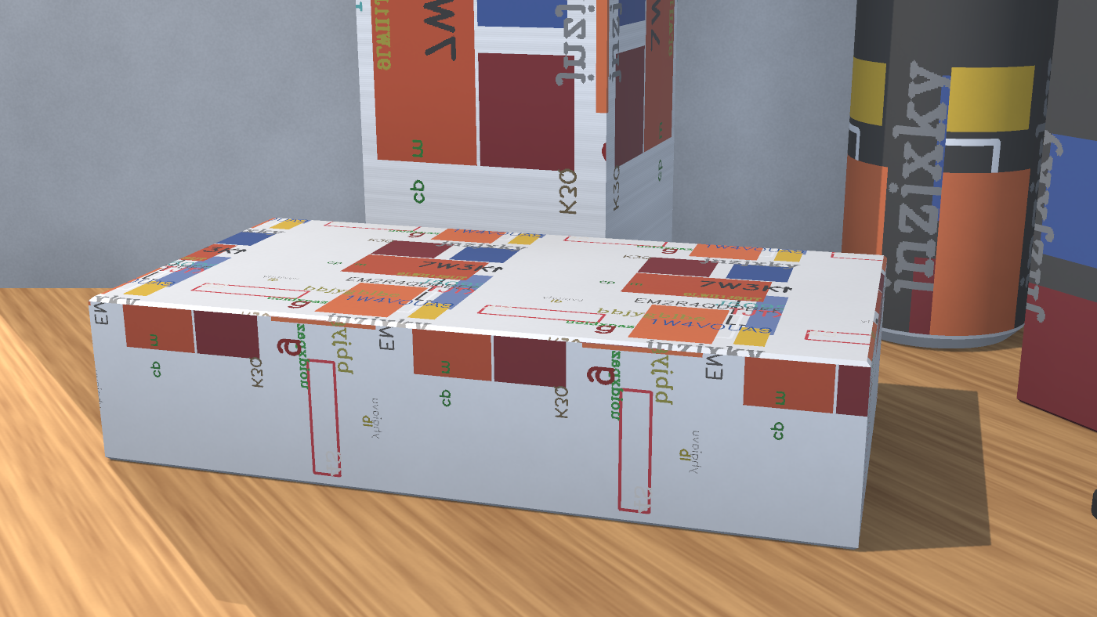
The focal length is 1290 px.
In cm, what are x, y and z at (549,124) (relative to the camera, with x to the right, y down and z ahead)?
(0.0, -4.6, 32.2)

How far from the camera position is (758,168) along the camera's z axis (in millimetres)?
407

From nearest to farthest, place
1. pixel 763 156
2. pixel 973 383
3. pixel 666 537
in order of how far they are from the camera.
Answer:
pixel 666 537 < pixel 973 383 < pixel 763 156

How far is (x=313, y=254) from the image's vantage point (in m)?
0.31

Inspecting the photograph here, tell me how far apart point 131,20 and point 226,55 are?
3.1 cm

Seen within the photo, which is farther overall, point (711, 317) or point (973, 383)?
point (973, 383)

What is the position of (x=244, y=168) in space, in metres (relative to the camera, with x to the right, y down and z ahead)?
(-0.096, -0.044, 0.409)

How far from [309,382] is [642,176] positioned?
4.99 inches

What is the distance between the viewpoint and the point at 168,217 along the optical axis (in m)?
0.41

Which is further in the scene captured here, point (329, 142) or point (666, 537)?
point (329, 142)

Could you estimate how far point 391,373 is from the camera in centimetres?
25.8

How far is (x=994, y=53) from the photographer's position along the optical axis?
12.96 inches

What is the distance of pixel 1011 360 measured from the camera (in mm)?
346

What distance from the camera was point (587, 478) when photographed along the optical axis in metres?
0.25

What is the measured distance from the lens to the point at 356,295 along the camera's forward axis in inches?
10.77

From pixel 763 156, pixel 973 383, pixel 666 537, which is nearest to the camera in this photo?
pixel 666 537

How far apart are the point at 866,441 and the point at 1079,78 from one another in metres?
0.11

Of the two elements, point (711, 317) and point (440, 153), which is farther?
point (440, 153)

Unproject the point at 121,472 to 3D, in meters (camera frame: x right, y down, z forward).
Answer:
(-0.092, 0.035, 0.277)

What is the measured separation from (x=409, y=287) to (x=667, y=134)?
0.12 meters

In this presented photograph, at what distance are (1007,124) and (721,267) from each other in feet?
0.32

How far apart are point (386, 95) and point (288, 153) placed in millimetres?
82

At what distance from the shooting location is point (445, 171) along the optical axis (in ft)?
1.10
